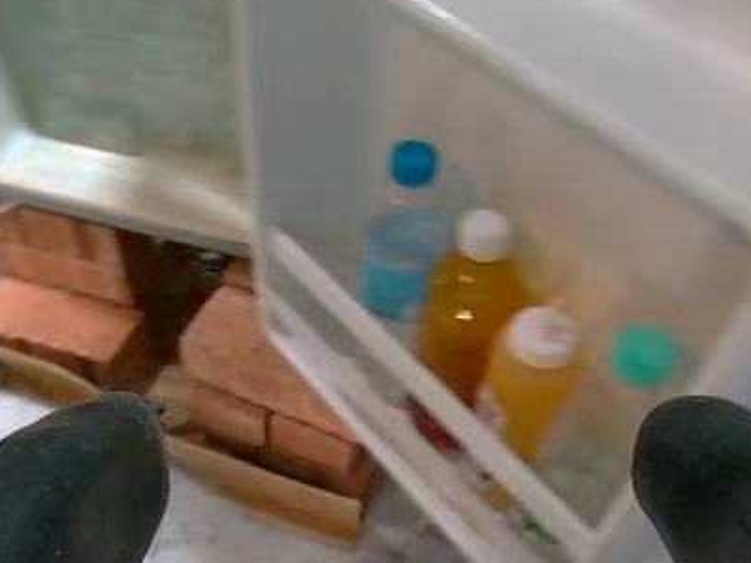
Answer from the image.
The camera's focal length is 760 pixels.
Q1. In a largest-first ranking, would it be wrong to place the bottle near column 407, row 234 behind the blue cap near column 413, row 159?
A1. yes

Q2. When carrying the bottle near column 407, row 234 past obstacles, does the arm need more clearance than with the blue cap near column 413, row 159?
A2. yes

